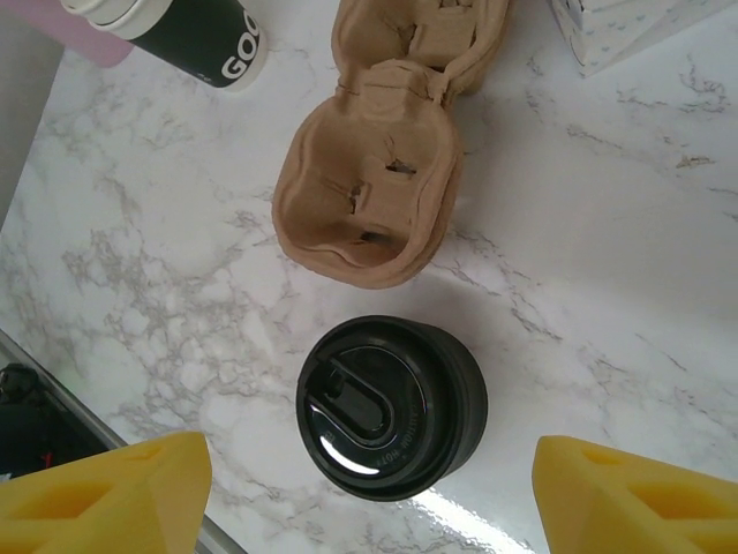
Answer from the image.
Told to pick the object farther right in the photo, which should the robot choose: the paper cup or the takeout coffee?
The takeout coffee.
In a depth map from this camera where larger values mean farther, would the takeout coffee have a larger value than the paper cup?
No.
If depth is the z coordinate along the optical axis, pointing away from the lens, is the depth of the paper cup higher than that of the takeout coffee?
Yes.
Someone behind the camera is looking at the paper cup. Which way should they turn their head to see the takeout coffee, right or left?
Right.
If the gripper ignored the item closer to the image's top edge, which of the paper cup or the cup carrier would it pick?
The cup carrier.
